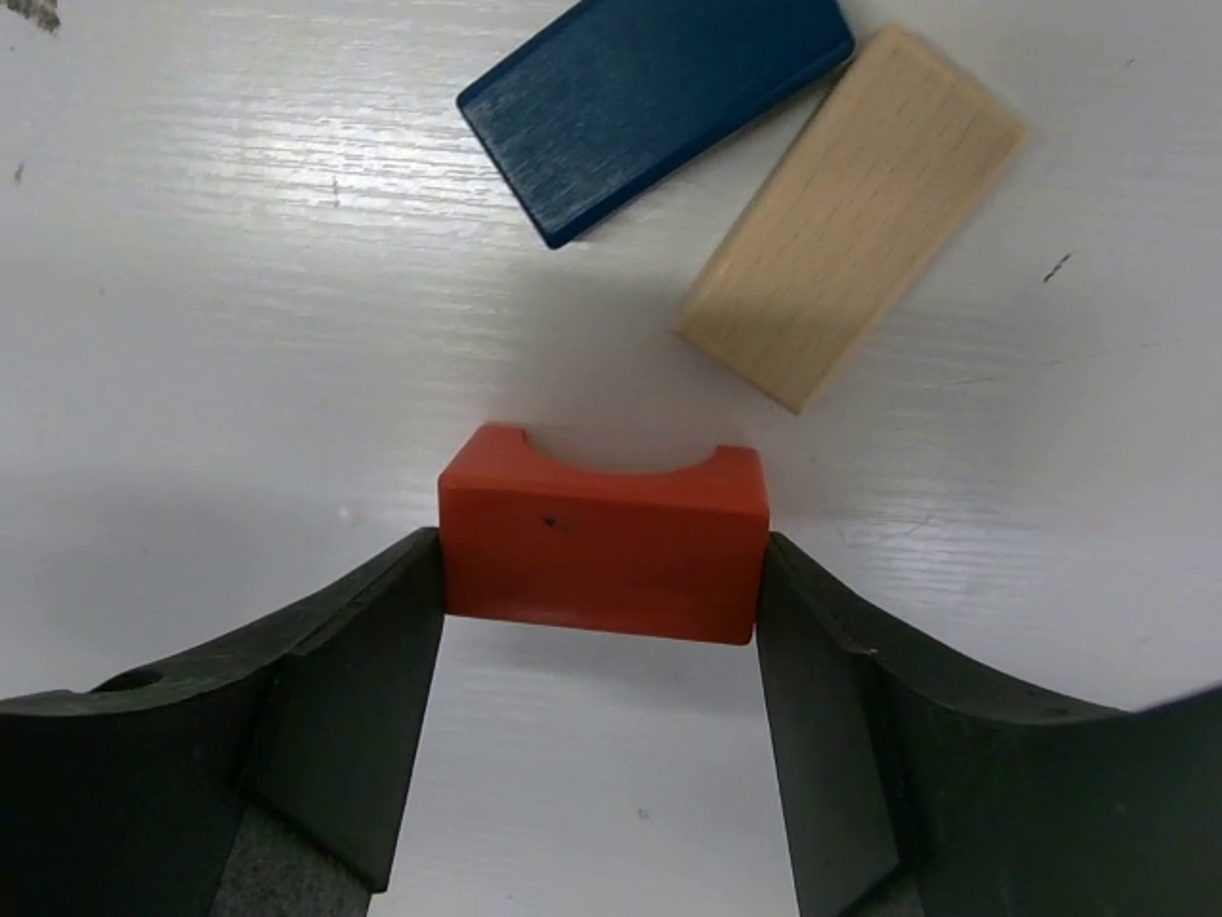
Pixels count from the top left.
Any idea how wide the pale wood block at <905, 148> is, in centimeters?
3.1 centimeters
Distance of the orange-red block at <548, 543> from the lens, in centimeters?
13.5 centimeters
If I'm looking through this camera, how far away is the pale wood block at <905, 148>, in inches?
4.8 inches
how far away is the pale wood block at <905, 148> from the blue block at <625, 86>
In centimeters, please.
4.7 centimeters
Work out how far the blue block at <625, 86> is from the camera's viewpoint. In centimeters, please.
12.2 centimeters
